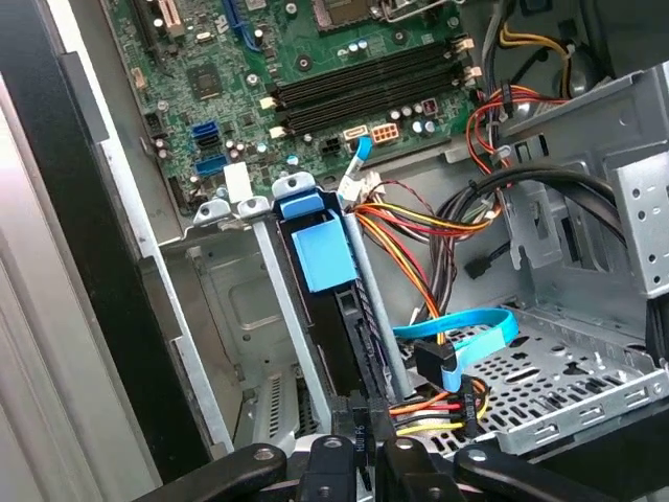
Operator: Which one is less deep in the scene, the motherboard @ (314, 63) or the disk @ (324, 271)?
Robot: The disk
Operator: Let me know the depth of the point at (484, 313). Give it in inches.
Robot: 8.2 in
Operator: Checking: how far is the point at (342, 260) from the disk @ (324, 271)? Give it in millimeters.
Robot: 8 mm
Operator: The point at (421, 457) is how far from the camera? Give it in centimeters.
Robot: 10.3 cm
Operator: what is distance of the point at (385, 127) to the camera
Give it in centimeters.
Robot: 29.9 cm
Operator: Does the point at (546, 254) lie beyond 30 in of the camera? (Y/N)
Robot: N
